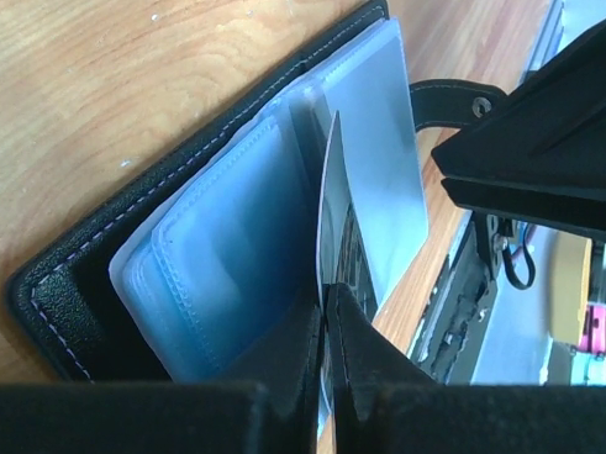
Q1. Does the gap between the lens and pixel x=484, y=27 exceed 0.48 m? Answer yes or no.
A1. no

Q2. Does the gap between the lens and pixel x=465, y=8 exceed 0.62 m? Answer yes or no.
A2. no

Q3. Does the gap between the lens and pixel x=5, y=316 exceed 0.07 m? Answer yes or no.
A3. yes

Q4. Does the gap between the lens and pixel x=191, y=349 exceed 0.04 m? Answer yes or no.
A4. yes

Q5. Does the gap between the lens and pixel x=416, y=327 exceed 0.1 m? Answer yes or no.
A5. yes

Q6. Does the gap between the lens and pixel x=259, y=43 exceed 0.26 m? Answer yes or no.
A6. no

